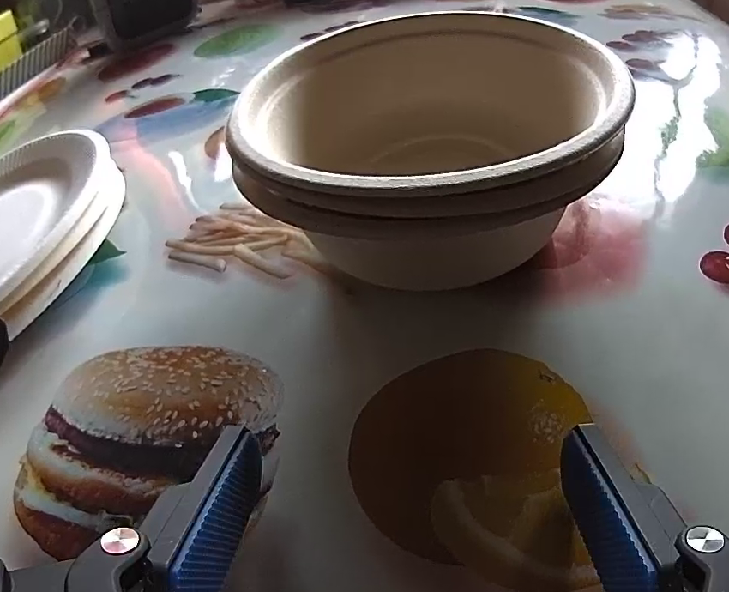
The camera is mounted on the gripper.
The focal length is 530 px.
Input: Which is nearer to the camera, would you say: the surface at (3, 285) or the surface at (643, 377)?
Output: The surface at (643, 377)
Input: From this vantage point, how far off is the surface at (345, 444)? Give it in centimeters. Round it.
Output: 14 centimeters
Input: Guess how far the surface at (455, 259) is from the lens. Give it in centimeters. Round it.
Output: 15 centimeters
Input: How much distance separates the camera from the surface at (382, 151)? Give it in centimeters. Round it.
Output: 21 centimeters
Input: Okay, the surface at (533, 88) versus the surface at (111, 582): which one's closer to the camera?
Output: The surface at (111, 582)
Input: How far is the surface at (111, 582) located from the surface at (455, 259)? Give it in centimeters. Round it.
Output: 12 centimeters
